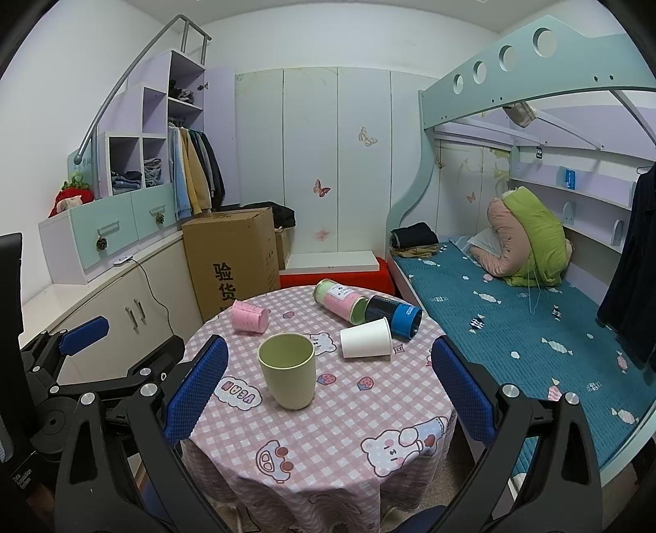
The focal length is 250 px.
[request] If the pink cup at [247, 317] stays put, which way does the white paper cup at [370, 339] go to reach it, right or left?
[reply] left
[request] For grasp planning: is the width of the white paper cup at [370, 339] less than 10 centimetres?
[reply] yes
